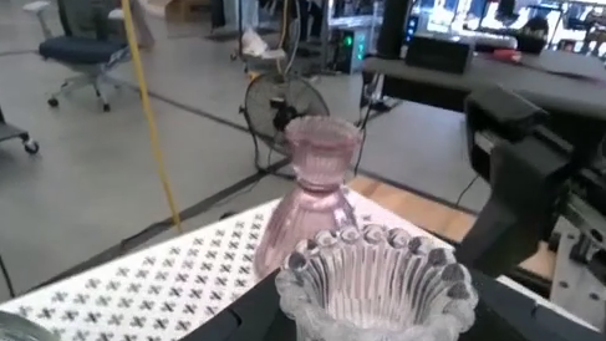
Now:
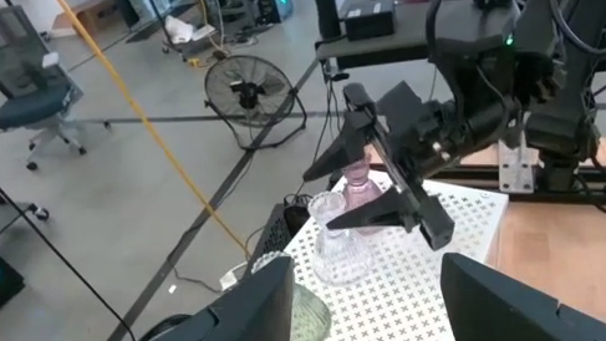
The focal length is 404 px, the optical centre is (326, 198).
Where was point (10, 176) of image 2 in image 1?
[27, 102]
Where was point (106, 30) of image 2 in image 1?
[192, 23]
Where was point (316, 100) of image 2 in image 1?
hidden
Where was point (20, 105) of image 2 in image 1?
[70, 42]
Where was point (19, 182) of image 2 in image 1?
[31, 111]
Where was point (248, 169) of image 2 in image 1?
[251, 189]
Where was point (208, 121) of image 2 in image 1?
[237, 130]
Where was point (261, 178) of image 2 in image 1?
[260, 203]
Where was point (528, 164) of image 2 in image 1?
[600, 297]
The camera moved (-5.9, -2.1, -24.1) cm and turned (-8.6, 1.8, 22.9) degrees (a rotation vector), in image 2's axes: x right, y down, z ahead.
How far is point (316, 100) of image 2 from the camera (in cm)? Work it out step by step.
Same point in image 1: hidden, so can't triangulate
Depth ≈ 291.0 cm
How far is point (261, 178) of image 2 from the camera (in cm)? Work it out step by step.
Same point in image 1: (260, 203)
Lens distortion: small
Without the rotation = (260, 203) rotated by (8.6, -1.8, -22.9) degrees = (242, 172)
Parallax in x = 242 - 261 = -19 px
Pixels from centre = 242 - 326 = -84 px
Depth = (focal length * move right - pixels from centre * move ahead) / parallax = (404 * (-5.9) - (-84) * (-24.1)) / (-19) = (-2383.6 - 2024.4) / (-19) = -4408 / (-19) = 232.0 cm
